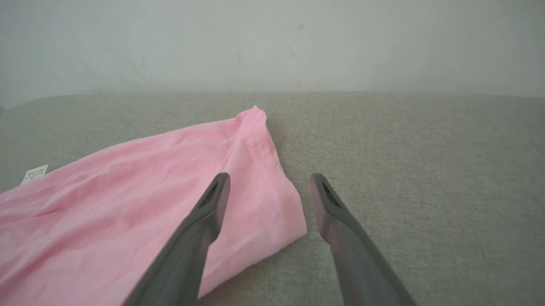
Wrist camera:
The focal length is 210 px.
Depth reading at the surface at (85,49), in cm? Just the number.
46.4
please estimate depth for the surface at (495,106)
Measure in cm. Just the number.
23.8
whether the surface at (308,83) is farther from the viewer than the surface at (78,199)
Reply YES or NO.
YES.
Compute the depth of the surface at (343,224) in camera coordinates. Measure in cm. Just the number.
7.7
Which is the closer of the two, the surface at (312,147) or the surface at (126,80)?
surface at (312,147)
